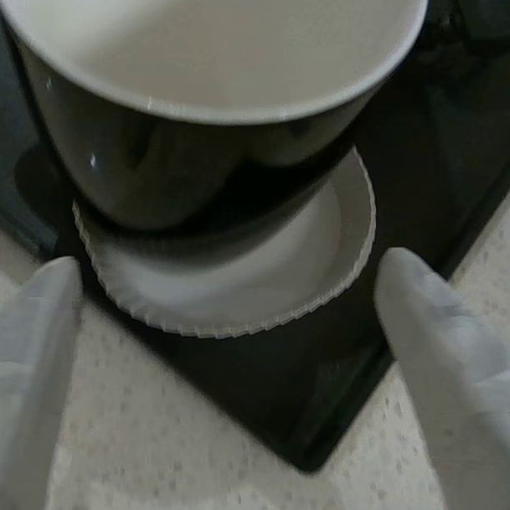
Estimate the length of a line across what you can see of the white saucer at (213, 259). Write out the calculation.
Actual span ≈ 9.5 cm
Endpoints: (101, 282), (374, 228)
Span in pixels = √((374 - 101)² + (282 - 228)²) = 278 px
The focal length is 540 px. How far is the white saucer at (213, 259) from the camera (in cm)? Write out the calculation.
Distance = focal length × actual span / span in pixels = 540 × 9.5 / 278 = 18.5 cm
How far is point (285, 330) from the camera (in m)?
0.19
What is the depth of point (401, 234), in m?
0.21
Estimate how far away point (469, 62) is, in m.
0.24
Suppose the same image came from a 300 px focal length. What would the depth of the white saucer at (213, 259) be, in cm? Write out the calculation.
Distance = focal length × actual span / span in pixels = 300 × 9.5 / 278 = 10.3 cm
